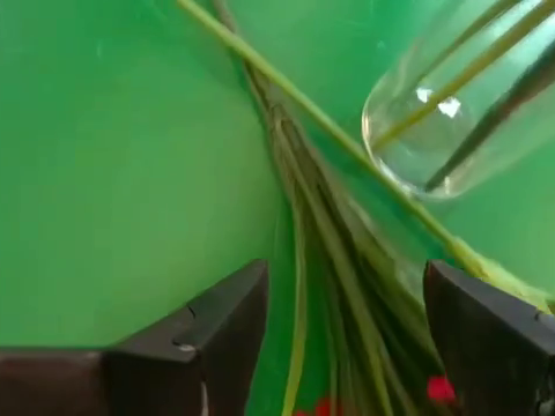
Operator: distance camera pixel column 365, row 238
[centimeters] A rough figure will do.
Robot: 13 cm.
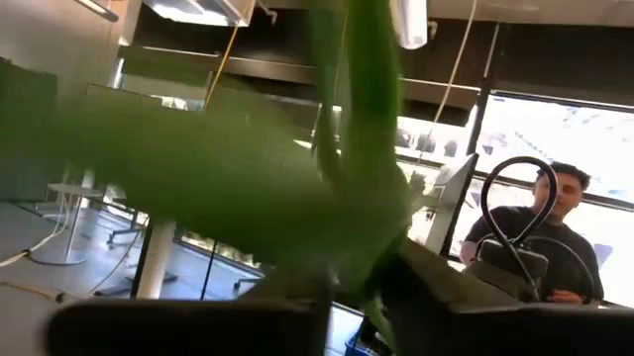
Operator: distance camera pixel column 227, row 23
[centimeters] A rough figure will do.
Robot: 338 cm.
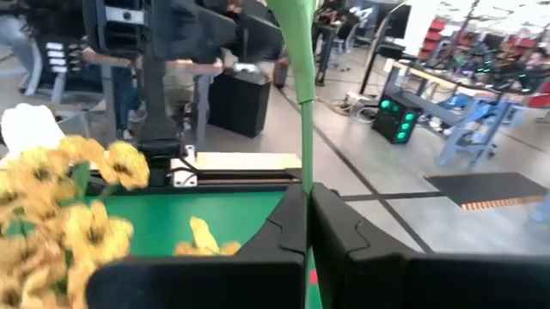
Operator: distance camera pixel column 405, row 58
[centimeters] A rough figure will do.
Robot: 350 cm.
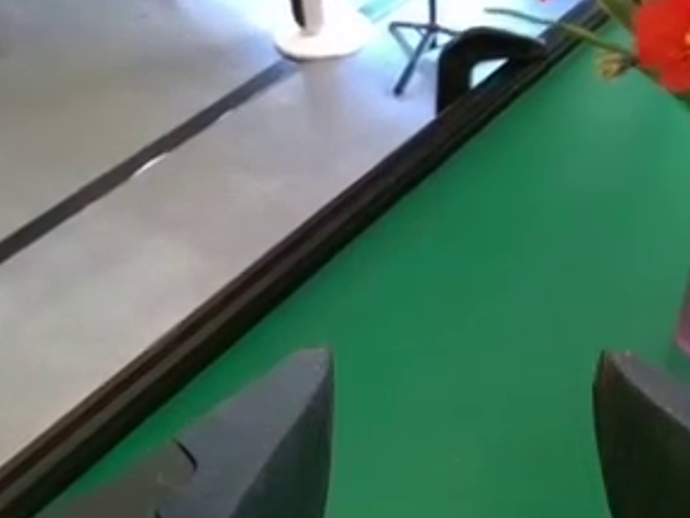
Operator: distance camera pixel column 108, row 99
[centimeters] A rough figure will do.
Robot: 220 cm.
